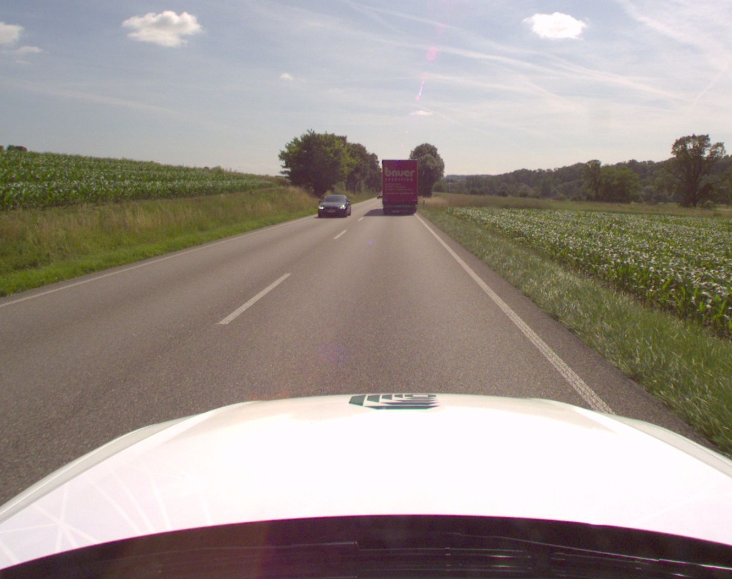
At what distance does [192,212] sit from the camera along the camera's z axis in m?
24.6

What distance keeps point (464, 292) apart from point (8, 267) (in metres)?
9.38

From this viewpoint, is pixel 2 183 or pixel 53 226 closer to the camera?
pixel 53 226

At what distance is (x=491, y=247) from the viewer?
13.4 meters

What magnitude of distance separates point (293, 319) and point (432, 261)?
5.69 meters

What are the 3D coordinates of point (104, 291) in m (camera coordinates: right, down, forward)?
(-4.22, -0.01, 8.97)

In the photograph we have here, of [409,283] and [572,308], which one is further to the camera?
[409,283]

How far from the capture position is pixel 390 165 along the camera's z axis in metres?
36.6

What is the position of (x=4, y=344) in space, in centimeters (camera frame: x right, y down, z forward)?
(-374, 52, 586)

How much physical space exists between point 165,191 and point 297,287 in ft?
71.4

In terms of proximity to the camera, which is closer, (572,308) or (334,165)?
(572,308)

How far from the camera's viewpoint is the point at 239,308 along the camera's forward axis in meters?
7.40

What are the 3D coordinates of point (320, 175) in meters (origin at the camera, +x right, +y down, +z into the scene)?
(-5.54, -13.80, 64.16)

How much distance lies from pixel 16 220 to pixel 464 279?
12.5 meters

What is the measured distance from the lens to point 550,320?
21.0 feet

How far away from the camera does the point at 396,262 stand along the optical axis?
11.7m

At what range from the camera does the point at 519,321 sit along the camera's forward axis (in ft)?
21.0

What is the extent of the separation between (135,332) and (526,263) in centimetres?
743

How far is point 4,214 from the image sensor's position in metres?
15.3

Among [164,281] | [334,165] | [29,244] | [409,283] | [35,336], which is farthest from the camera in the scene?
[334,165]

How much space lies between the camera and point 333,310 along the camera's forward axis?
23.5 ft

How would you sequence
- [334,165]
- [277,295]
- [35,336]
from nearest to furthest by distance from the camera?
[35,336] < [277,295] < [334,165]

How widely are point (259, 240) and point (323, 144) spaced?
1876 inches
